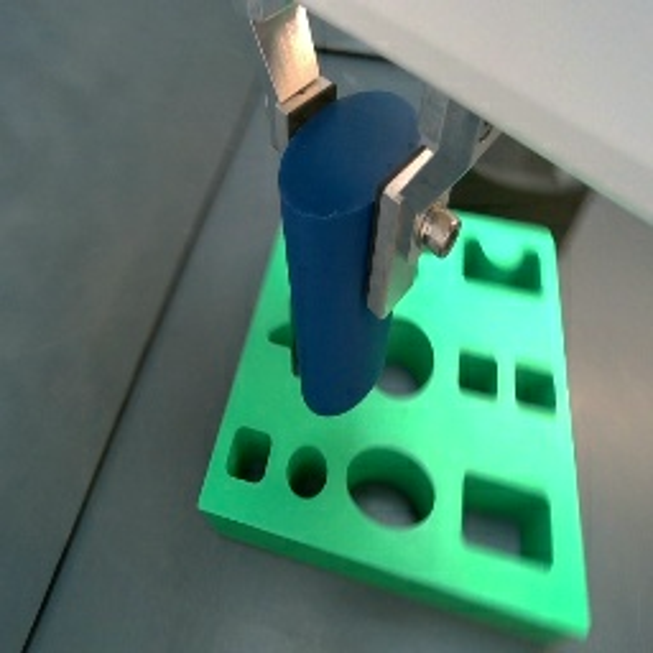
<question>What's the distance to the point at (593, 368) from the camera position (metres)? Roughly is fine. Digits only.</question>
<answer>0.34</answer>
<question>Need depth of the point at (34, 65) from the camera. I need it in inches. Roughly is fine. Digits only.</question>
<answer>12</answer>
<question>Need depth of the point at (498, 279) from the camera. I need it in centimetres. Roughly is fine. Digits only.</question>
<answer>34</answer>
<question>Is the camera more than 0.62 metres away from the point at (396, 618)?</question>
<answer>no</answer>
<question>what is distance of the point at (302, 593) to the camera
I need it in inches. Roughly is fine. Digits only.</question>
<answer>11</answer>
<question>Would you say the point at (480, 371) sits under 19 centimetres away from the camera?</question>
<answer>no</answer>
